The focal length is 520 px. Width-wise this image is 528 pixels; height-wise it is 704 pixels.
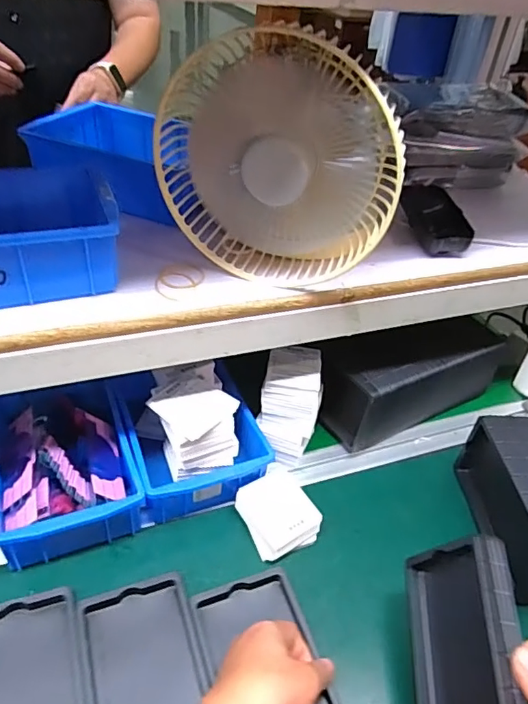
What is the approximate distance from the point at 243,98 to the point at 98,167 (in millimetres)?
172

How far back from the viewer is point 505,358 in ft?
2.305

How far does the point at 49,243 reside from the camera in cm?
38.4

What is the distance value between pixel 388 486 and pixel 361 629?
0.509 ft

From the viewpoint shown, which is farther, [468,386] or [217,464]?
[468,386]

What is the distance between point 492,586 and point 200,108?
1.382 feet

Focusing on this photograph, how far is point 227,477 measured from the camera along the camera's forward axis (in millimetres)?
512

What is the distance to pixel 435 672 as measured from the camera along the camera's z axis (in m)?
0.403

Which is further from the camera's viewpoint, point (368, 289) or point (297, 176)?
point (368, 289)

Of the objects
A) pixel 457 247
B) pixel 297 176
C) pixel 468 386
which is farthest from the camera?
pixel 468 386

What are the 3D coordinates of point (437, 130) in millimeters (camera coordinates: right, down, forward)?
(196, -251, 588)

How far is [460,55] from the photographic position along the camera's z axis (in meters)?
0.737

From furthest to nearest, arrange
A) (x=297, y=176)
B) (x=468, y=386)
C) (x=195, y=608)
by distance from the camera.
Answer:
(x=468, y=386)
(x=195, y=608)
(x=297, y=176)

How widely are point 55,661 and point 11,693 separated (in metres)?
0.035

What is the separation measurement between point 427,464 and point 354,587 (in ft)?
0.565

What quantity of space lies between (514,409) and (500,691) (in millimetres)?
440

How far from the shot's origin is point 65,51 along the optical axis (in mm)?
830

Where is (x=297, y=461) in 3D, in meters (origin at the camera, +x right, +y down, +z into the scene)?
(0.038, 0.125, 0.591)

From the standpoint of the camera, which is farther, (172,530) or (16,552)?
(172,530)

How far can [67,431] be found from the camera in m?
0.519

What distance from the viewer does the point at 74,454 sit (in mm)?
499

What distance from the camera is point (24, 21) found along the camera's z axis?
2.580ft

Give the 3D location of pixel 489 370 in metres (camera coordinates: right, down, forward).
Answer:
(0.297, 0.025, 0.686)
